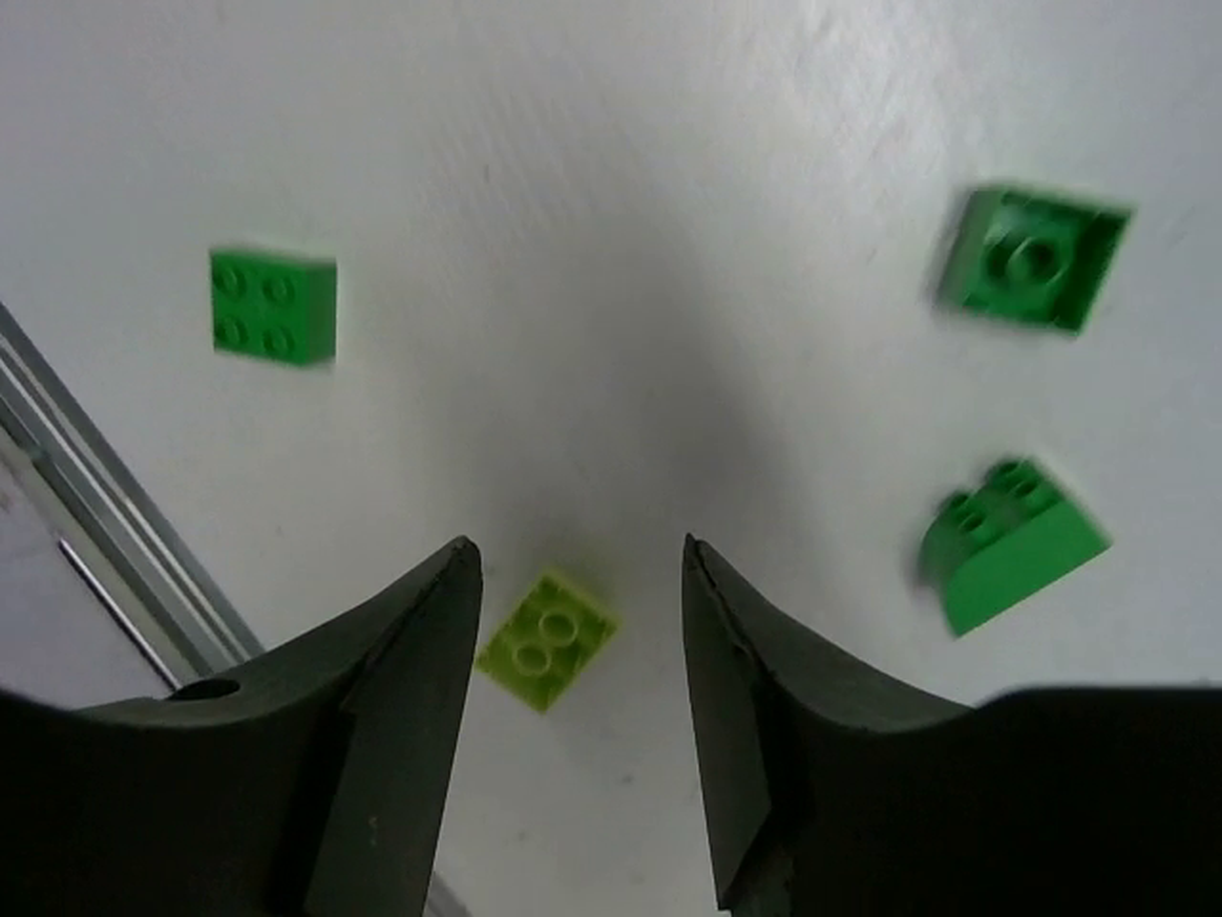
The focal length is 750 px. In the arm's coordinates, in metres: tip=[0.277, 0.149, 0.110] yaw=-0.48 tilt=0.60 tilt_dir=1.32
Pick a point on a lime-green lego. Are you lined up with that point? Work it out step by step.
Lime-green lego: at (558, 629)
Spot straight below the gripper: (638, 433)
Error right in the image ≈ -0.024 m
Error up in the image ≈ -0.063 m
Image right, in the arm's axes = (cos(yaw), sin(yaw)) = (cos(-0.48), sin(-0.48)) = (0.887, -0.462)
Image up, in the arm's axes = (-sin(yaw), cos(yaw)) = (0.462, 0.887)
Move = error right × image right + error up × image up = -0.024 × (0.887, -0.462) + (-0.063) × (0.462, 0.887) = (-0.050, -0.045) m
Goal = tip + move = (0.277, 0.149) + (-0.050, -0.045) = (0.227, 0.104) m
Distance to move = √((-0.050)² + (-0.045)²) = 0.067 m
Lined up (within 0.02 m)? 0.067 ≥ 0.02, so no
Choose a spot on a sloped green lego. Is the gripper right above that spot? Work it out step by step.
Sloped green lego: at (1007, 539)
Spot straight below the gripper: (638, 433)
Error right in the image ≈ 0.104 m
Error up in the image ≈ -0.015 m
Image right, in the arm's axes = (cos(yaw), sin(yaw)) = (cos(-0.48), sin(-0.48)) = (0.887, -0.462)
Image up, in the arm's axes = (-sin(yaw), cos(yaw)) = (0.462, 0.887)
Move = error right × image right + error up × image up = 0.104 × (0.887, -0.462) + (-0.015) × (0.462, 0.887) = (0.085, -0.061) m
Goal = tip + move = (0.277, 0.149) + (0.085, -0.061) = (0.362, 0.088) m
Distance to move = √(0.085² + (-0.061)²) = 0.105 m
Lined up (within 0.02 m)? 0.105 ≥ 0.02, so no
